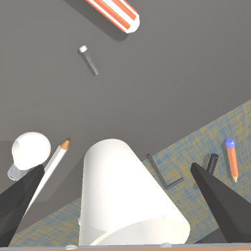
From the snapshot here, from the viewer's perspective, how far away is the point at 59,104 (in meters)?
0.122

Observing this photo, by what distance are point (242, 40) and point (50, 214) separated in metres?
0.239

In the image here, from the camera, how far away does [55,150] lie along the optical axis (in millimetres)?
135

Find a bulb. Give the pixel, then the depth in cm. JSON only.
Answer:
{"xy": [28, 154], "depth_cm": 10.7}

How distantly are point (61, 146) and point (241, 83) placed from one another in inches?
6.72

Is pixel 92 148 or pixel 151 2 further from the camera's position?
pixel 92 148

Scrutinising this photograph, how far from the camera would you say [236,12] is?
0.417ft

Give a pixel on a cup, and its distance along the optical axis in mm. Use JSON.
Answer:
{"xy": [125, 201], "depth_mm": 87}

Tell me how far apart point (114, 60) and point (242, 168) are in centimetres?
23.2

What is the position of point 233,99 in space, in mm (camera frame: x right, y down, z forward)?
(104, -25, 169)

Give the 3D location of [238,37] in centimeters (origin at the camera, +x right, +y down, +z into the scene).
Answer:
(8.9, -6.9, 13.7)

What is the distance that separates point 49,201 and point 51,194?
0.010 meters

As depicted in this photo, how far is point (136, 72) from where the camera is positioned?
0.127 m

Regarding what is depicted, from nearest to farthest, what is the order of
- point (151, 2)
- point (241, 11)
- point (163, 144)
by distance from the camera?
1. point (151, 2)
2. point (241, 11)
3. point (163, 144)

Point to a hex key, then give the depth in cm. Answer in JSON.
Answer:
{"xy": [160, 175], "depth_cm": 19.0}

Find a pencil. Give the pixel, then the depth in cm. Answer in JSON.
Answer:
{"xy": [50, 168], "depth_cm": 13.7}

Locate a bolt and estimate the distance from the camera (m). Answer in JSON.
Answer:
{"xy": [89, 58], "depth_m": 0.109}

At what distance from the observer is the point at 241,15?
0.129 meters

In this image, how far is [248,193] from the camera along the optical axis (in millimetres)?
283

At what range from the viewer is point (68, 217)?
7.32 inches

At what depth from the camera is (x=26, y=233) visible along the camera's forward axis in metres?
0.179
